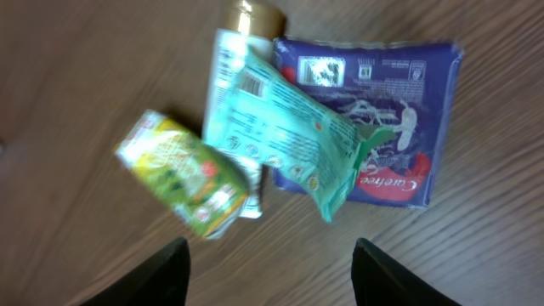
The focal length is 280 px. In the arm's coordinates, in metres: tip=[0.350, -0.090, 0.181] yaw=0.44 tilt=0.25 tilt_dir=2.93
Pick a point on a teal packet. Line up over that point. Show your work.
Teal packet: pixel (274, 127)
Spot straight below the gripper: (300, 159)
Gap right in the picture ≈ -0.020 m
Gap up in the picture ≈ 0.021 m
Picture right, in the arm's axes = (cos(yaw), sin(yaw)) = (cos(0.44), sin(0.44)) = (0.905, 0.426)
Picture up, in the arm's axes = (-sin(yaw), cos(yaw)) = (-0.426, 0.905)
Move = gap right · picture right + gap up · picture up = -0.020 · (0.905, 0.426) + 0.021 · (-0.426, 0.905) = (-0.027, 0.010) m
New position = tip + move = (0.350, -0.090) + (-0.027, 0.010) = (0.323, -0.080) m
Length of the move = √((-0.027)² + 0.010²) = 0.029 m
Lined up already (within 0.02 m)? 0.029 ≥ 0.02, so no
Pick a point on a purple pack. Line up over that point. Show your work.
Purple pack: pixel (384, 84)
Spot straight below the gripper: (300, 159)
Gap right in the picture ≈ 0.055 m
Gap up in the picture ≈ 0.053 m
Picture right, in the arm's axes = (cos(yaw), sin(yaw)) = (cos(0.44), sin(0.44)) = (0.905, 0.426)
Picture up, in the arm's axes = (-sin(yaw), cos(yaw)) = (-0.426, 0.905)
Move = gap right · picture right + gap up · picture up = 0.055 · (0.905, 0.426) + 0.053 · (-0.426, 0.905) = (0.027, 0.071) m
New position = tip + move = (0.350, -0.090) + (0.027, 0.071) = (0.377, -0.019) m
Length of the move = √(0.027² + 0.071²) = 0.076 m
Lined up already (within 0.02 m)? 0.076 ≥ 0.02, so no
